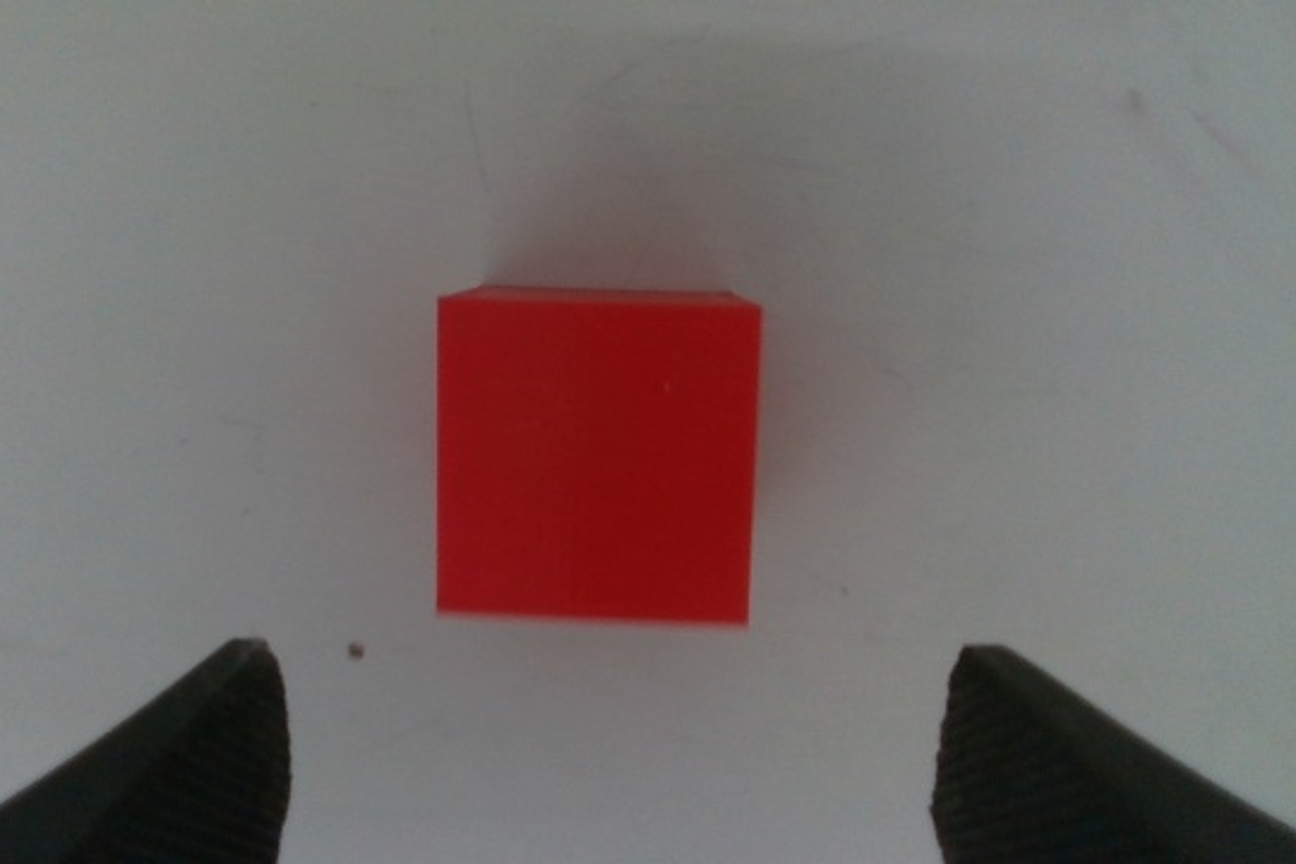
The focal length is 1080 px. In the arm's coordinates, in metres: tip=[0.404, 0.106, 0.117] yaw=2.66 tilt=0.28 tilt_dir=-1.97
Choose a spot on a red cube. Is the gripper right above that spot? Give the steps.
Red cube: at (594, 380)
Spot straight below the gripper: (600, 617)
Gap right in the picture ≈ -0.001 m
Gap up in the picture ≈ 0.037 m
Picture right, in the arm's axes = (cos(yaw), sin(yaw)) = (cos(2.66), sin(2.66)) = (-0.886, 0.463)
Picture up, in the arm's axes = (-sin(yaw), cos(yaw)) = (-0.463, -0.886)
Move = gap right × picture right + gap up × picture up = -0.001 × (-0.886, 0.463) + 0.037 × (-0.463, -0.886) = (-0.016, -0.033) m
Target = tip + move = (0.404, 0.106) + (-0.016, -0.033) = (0.388, 0.073) m
Distance to move = √((-0.016)² + (-0.033)²) = 0.037 m
Lined up (within 0.02 m)? 0.037 ≥ 0.02, so no
